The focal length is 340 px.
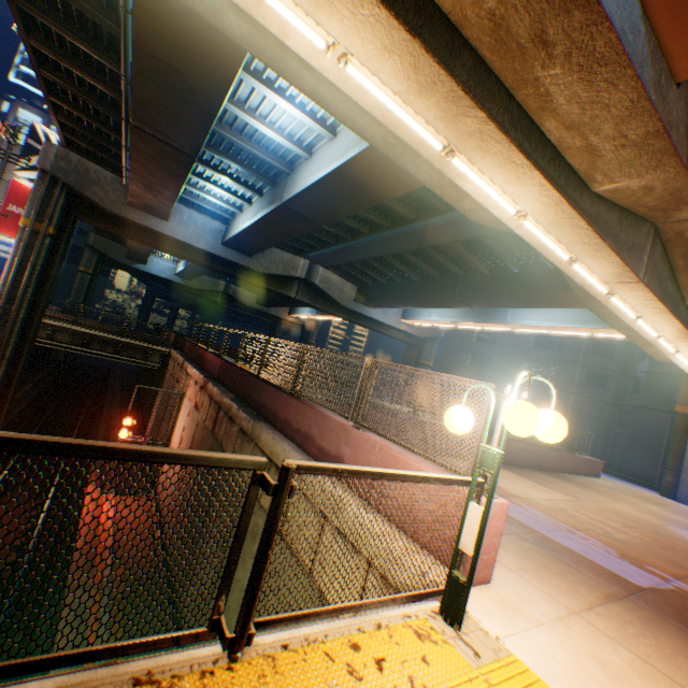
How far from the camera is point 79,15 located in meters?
9.59

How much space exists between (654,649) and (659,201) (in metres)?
8.26

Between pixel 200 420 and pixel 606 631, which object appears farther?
pixel 200 420

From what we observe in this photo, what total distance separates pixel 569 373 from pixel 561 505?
29431 millimetres

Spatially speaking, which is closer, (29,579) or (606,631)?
(606,631)

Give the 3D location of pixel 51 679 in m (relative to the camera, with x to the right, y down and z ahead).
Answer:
(-1.53, 1.75, 1.79)

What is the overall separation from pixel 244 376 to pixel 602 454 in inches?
1390

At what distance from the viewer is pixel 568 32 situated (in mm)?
4426

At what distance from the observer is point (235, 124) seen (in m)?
12.1

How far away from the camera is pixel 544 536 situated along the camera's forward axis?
19.9 feet

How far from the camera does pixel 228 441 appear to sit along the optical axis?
10.1 m

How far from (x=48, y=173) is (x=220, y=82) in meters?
16.4

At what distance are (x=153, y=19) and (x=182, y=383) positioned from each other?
48.7ft

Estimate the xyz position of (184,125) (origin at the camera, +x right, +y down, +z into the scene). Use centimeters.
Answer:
(-484, -664, 1044)

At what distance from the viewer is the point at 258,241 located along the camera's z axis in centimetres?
2003

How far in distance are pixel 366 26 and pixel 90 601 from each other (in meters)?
14.4

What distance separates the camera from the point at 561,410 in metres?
33.1

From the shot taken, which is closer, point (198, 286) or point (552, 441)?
point (552, 441)

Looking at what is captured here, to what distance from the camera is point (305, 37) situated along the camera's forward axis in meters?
4.82

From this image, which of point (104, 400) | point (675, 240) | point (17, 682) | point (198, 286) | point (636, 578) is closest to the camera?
point (17, 682)

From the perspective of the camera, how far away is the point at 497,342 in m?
40.7

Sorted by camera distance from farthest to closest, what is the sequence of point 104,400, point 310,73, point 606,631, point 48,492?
point 104,400 > point 48,492 > point 310,73 > point 606,631

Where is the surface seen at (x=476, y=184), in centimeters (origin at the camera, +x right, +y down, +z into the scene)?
(268, -323, 696)
